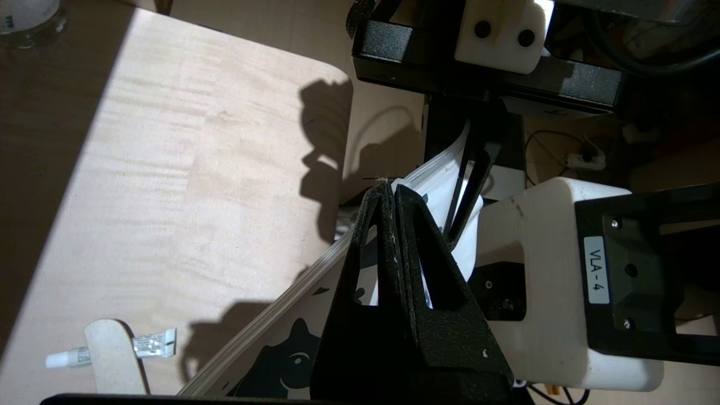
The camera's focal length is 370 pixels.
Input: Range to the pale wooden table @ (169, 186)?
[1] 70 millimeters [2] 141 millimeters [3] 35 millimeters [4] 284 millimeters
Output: 4
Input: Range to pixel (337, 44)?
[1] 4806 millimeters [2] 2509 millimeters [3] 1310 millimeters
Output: 3
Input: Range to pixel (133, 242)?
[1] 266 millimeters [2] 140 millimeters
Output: 1
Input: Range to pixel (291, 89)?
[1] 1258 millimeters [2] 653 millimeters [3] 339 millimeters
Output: 3
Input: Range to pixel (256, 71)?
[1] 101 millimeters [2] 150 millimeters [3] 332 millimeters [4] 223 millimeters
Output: 3
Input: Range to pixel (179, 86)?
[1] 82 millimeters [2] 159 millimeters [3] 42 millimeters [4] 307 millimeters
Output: 4
